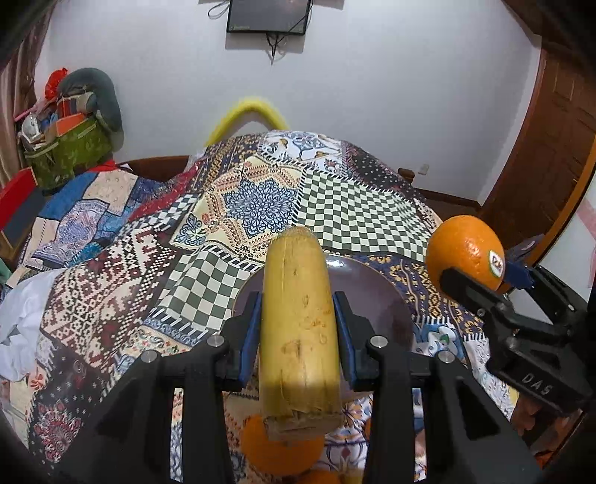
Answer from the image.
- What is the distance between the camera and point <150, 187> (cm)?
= 67.3
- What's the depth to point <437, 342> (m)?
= 0.218
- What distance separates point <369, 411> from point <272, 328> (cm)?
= 16.3
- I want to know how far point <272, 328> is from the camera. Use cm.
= 9.1
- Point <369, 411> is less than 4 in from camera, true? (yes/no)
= no
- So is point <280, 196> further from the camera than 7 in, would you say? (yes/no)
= yes
